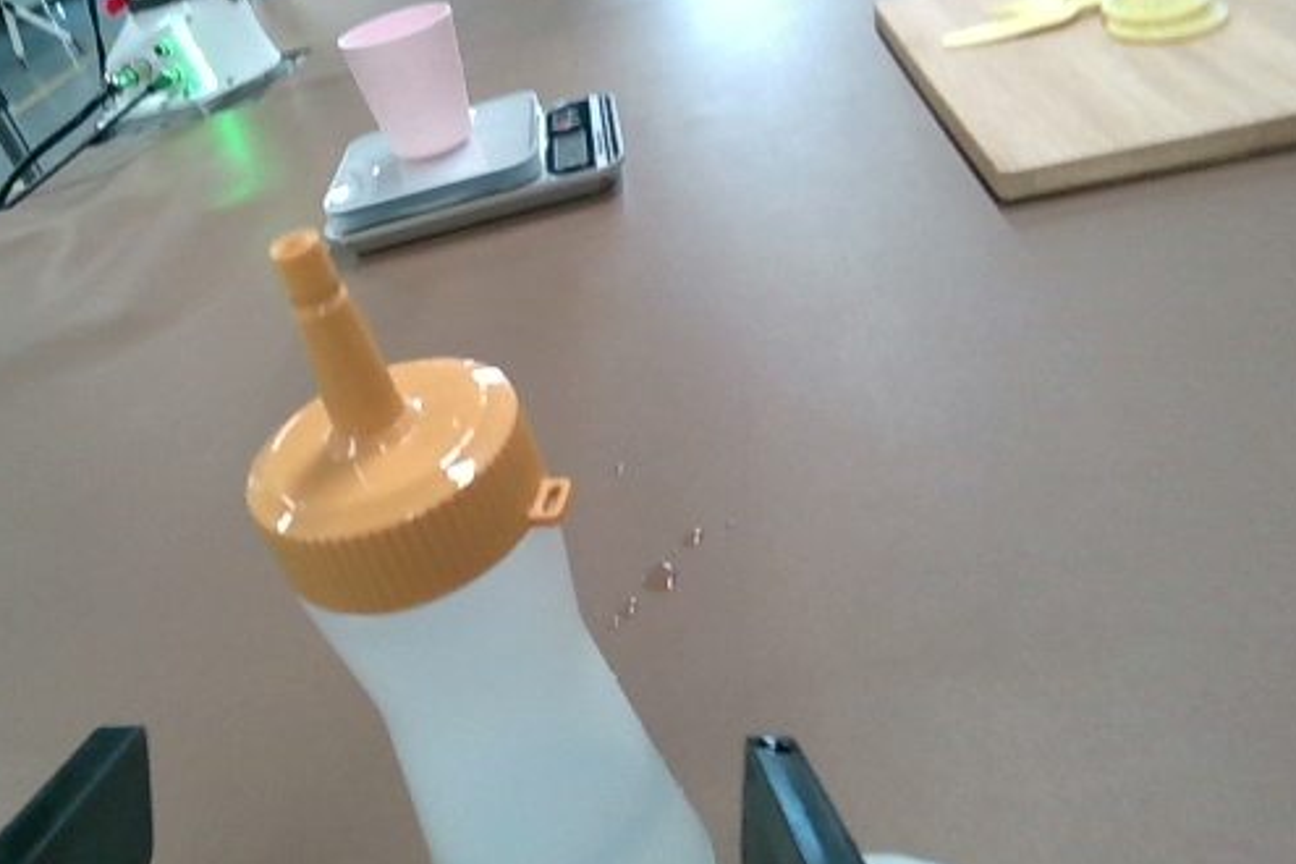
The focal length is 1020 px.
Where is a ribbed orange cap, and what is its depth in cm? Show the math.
Pixel: (401, 485)
Edges: (277, 272), (461, 586)
Apparent size = √((461 - 277)² + (586 - 272)²) = 364 px
Physical size ≈ 6.1 cm
Distance from the camera = focal length × physical size / apparent size = 1020 × 6.1 / 364 = 17.1 cm
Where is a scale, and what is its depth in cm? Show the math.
Pixel: (530, 158)
Edges: (325, 202), (619, 127)
Apparent size = √((619 - 325)² + (202 - 127)²) = 303 px
Physical size ≈ 20.1 cm
Distance from the camera = focal length × physical size / apparent size = 1020 × 20.1 / 303 = 67.7 cm
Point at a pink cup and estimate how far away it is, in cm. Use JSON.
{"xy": [401, 56], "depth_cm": 62.5}
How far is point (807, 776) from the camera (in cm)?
13.3
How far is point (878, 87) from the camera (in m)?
0.66
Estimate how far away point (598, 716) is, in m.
0.20
